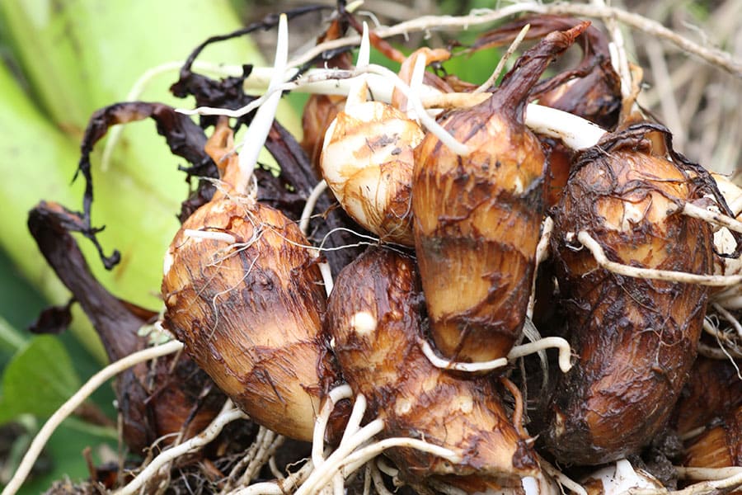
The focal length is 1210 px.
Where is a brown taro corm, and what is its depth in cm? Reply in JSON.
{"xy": [481, 215], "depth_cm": 28.2}
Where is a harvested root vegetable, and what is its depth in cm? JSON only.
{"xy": [623, 306], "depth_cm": 29.9}
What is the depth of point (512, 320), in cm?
29.1
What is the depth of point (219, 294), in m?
0.310
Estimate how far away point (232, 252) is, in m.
0.313
